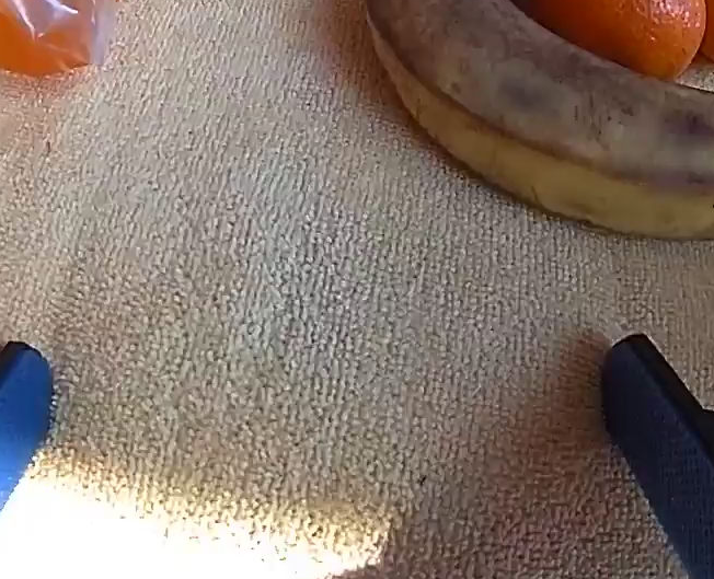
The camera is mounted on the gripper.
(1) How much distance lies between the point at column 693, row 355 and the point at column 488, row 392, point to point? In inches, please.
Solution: about 1.6 inches
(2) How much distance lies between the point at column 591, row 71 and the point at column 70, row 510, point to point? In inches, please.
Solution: about 4.6 inches
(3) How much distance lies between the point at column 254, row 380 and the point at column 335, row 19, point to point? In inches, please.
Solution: about 3.3 inches
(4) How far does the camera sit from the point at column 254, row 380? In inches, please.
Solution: about 4.4 inches
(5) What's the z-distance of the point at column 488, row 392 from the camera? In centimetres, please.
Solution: about 11.3 centimetres
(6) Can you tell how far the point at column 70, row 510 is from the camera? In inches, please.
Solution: about 4.0 inches
